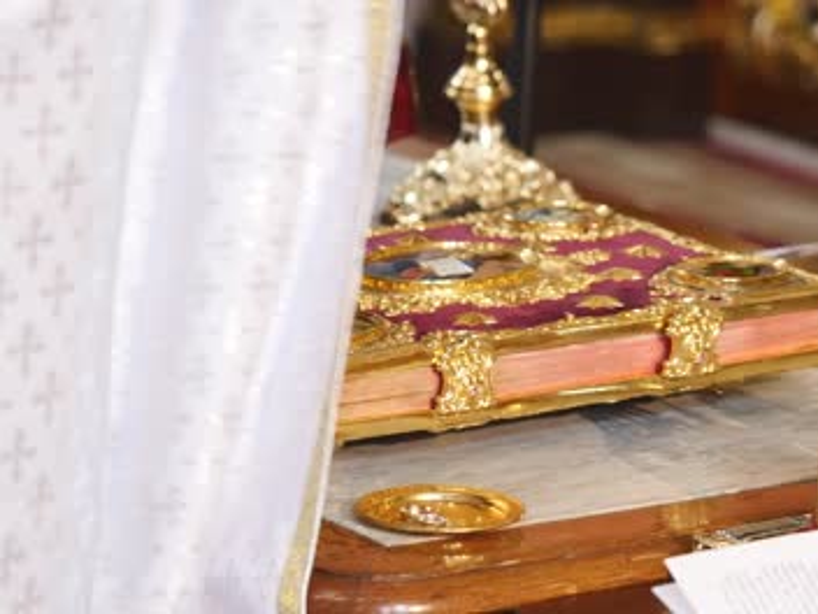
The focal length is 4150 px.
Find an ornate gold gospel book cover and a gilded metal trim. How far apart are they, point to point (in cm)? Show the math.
Ornate gold gospel book cover: at (561, 319), depth ≈ 262.8 cm
Gilded metal trim: at (461, 375), depth ≈ 255.0 cm
Offset across the image ≈ 7.1 cm
Depth offset = 262.8 - 255.0 = 7.8 cm
Distance = √(offset across the image² + depth offset²) = √(7.1² + 7.8²) = 10.5 cm
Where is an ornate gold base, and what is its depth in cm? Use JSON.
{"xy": [475, 182], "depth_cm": 310.0}
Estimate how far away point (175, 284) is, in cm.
227.8
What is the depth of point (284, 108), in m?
2.274
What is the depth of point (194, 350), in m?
2.278
